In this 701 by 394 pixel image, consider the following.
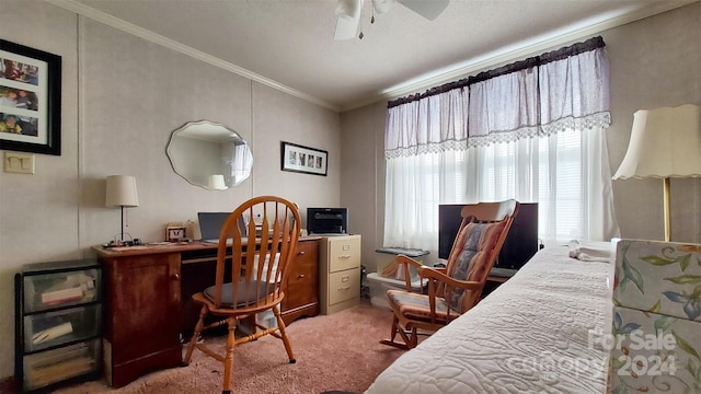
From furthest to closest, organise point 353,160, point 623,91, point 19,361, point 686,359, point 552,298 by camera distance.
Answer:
point 353,160 > point 623,91 > point 19,361 > point 552,298 > point 686,359

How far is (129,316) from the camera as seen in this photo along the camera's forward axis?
5.65 feet

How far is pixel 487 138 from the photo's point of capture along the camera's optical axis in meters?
2.61

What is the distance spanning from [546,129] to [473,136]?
554 millimetres

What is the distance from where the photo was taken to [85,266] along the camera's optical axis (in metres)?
1.71

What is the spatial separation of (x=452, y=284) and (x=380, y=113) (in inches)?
94.5

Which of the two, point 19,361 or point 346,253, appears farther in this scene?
point 346,253

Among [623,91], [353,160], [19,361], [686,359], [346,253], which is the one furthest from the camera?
[353,160]

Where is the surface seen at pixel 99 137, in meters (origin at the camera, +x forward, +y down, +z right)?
(2.02, -0.41, -1.72)

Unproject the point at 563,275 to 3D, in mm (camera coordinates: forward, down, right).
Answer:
(1159, 307, 836)

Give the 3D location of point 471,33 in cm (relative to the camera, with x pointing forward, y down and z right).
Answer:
(223, -124, 92)

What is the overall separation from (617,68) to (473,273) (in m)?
1.82

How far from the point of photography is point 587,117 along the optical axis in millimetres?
2148

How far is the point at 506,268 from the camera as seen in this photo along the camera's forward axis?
7.72 ft

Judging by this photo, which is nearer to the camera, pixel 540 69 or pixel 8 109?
pixel 8 109

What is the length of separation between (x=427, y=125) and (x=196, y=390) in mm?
2790

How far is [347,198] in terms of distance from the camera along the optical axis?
3.77m

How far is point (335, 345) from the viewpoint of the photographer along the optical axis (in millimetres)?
2162

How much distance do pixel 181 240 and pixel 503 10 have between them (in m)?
2.85

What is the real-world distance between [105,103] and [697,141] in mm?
3510

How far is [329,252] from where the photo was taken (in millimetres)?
2826

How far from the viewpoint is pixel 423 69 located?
2812 millimetres
